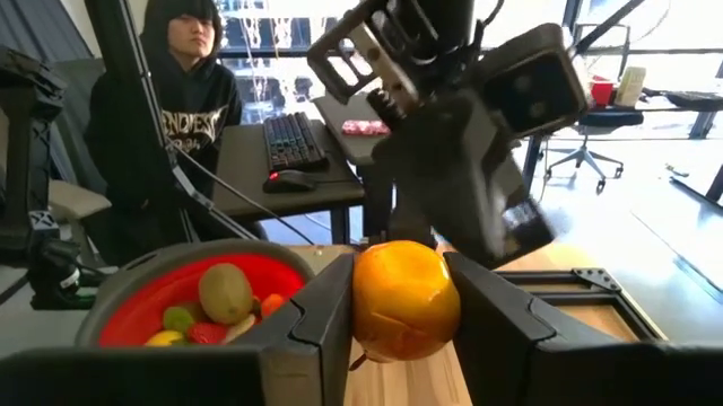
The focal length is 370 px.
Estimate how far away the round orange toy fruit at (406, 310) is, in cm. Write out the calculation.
Real size: about 2.8 cm
Opposite edges: (406, 240), (406, 360)
Apparent size = 360 - 240 = 120 px
Distance from the camera = focal length * real size / apparent size = 370 * 2.8 / 120 = 8.6 cm
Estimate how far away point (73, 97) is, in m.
1.413
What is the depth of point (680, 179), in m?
2.949
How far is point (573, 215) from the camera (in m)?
2.560
